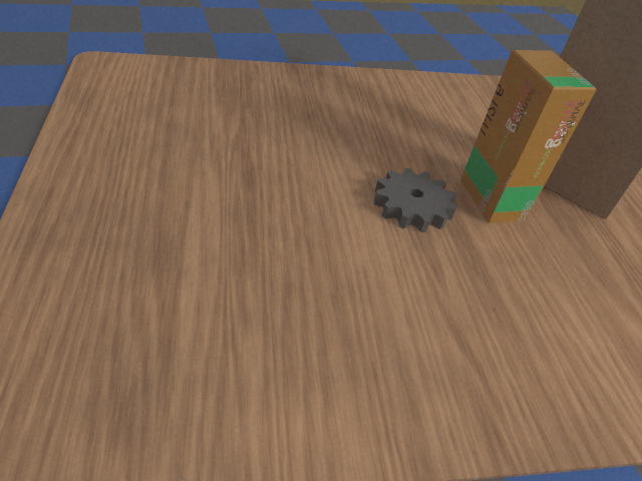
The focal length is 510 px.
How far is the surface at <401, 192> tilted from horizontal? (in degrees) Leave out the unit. 0
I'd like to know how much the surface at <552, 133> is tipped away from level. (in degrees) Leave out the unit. 90
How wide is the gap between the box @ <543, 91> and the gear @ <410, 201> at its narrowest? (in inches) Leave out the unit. 0.5
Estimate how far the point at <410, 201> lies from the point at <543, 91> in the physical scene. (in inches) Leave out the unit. 2.9
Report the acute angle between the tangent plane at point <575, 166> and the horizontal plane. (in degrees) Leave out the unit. 90
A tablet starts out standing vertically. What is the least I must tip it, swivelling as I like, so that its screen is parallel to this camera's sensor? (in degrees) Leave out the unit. 44
